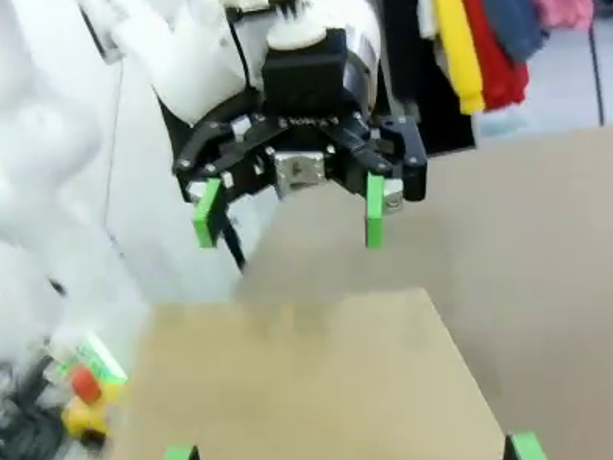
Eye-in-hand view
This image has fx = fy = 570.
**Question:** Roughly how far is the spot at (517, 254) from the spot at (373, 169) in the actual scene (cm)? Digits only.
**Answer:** 26.8

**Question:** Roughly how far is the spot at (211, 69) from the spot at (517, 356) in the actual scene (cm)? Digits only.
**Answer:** 31.8

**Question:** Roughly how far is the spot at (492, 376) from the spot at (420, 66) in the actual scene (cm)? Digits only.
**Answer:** 145.3

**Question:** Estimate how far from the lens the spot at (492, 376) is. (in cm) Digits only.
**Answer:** 39.2

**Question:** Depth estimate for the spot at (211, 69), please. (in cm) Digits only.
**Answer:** 41.8

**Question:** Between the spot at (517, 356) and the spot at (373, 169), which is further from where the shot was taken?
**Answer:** spot at (517, 356)

